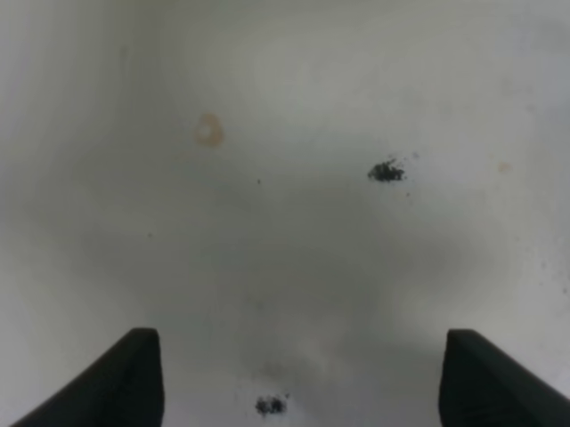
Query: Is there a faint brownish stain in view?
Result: yes
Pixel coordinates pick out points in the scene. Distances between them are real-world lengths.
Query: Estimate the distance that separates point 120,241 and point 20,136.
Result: roughly 6 cm
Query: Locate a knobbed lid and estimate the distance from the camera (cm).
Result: There isn't a knobbed lid in this view.
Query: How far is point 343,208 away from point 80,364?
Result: roughly 11 cm
